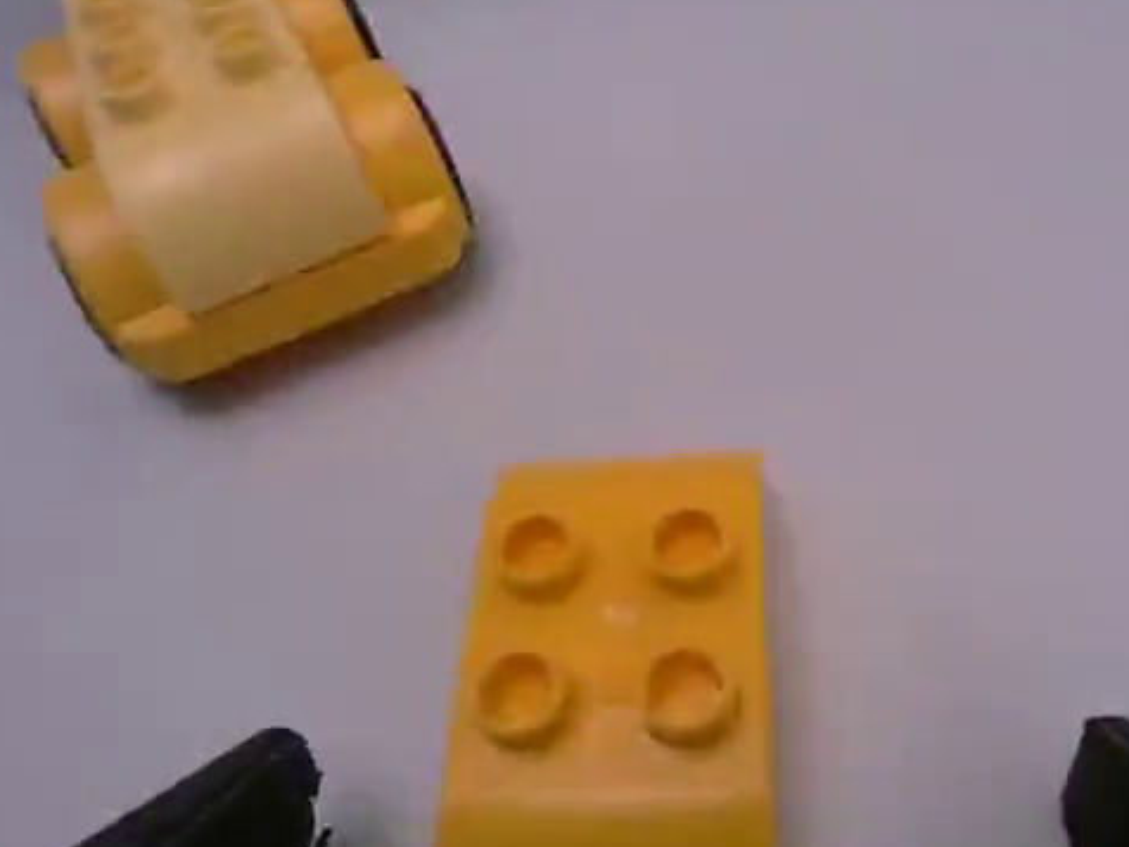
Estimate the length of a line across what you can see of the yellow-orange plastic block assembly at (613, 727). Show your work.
Real size ≈ 3.1 cm
Edges: (451, 733), (771, 723)
Size in pixels = √((771 − 451)² + (733 − 723)²) = 320 px
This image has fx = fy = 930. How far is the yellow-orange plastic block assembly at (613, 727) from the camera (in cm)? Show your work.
Depth = focal length × real size / size in pixels = 930 × 3.1 / 320 = 9.0 cm
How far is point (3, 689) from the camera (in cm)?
12.5
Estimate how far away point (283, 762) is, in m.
0.085
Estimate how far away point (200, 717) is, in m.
0.119
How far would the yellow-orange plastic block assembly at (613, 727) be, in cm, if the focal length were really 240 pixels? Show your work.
Depth = focal length × real size / size in pixels = 240 × 3.1 / 320 = 2.3 cm
